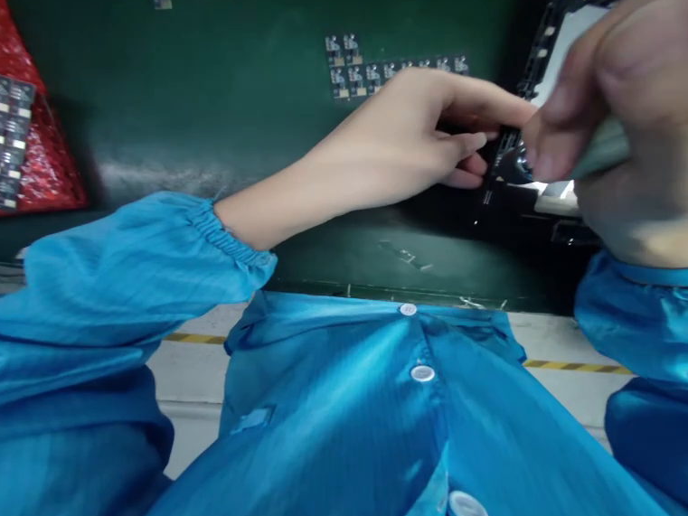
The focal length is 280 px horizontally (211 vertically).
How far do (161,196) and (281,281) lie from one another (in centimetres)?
11.3

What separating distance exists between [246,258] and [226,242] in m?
0.02

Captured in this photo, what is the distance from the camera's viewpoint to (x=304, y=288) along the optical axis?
0.23 m

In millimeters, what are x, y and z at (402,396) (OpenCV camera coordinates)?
(46, 144, 222)

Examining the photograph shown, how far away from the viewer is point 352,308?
362 mm

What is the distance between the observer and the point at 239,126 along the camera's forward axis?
19.8cm

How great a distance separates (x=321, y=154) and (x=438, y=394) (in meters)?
0.24

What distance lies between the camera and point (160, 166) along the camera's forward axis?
20.2cm

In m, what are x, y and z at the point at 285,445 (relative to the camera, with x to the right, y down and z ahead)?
(-0.035, 0.149, 0.169)

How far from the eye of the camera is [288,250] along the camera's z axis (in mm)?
222

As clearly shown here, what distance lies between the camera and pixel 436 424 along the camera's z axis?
0.20m

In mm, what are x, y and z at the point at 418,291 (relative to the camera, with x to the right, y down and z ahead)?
(62, 37, 237)

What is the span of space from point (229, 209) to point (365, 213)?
4.09 inches

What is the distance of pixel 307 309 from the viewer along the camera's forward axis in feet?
1.22

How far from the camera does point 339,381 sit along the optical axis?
0.752 ft

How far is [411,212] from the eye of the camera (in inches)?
8.48
